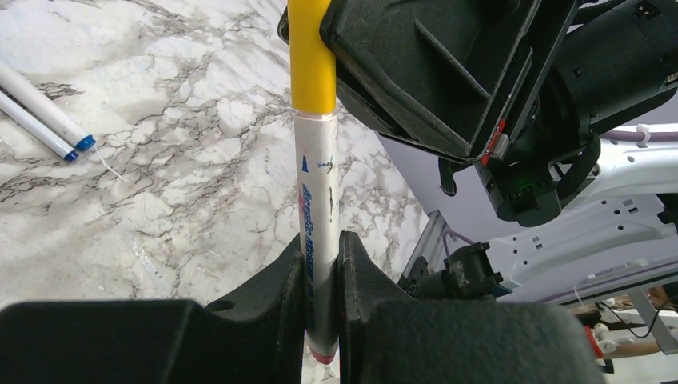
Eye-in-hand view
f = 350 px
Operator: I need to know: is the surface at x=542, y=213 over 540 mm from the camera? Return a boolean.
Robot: false
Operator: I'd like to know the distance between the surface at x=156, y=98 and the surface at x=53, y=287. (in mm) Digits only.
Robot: 209
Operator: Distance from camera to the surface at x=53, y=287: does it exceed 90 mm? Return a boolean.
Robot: true
